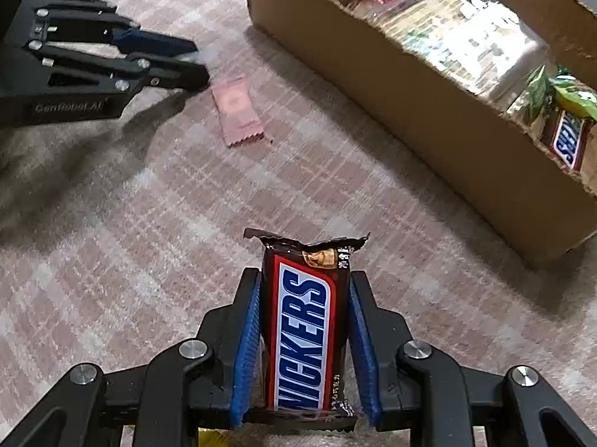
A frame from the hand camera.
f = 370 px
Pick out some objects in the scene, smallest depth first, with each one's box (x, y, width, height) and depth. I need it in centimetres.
- red candy wrapper: [244, 228, 122, 201]; 10.1 cm
- pink candy packet: [211, 77, 53, 69]; 19.7 cm

